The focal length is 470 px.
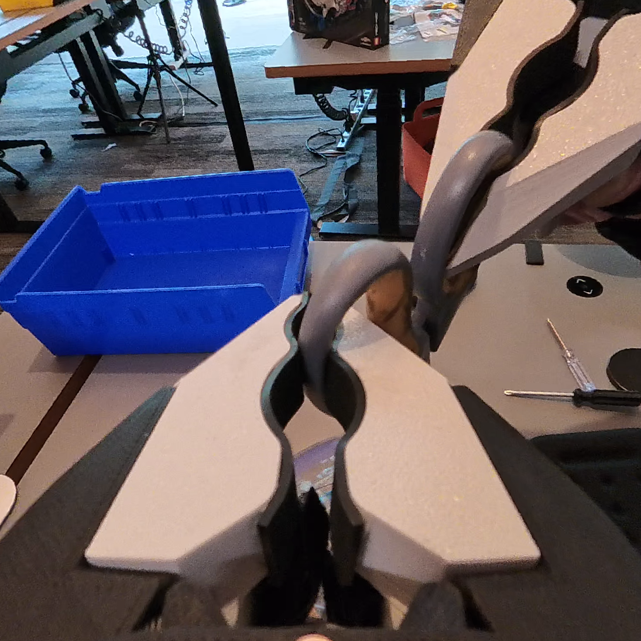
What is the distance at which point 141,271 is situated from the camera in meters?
0.630

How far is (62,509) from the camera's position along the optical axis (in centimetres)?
6.9

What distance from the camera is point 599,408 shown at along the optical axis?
40.5cm

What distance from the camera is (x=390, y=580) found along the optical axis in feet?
0.226

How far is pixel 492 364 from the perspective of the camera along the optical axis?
0.452 meters

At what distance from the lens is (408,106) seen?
2457mm

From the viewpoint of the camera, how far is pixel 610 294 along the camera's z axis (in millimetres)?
500

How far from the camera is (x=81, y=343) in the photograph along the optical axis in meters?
0.507

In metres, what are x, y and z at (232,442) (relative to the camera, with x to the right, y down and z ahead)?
(-0.015, 0.021, 0.080)

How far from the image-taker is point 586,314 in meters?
0.484
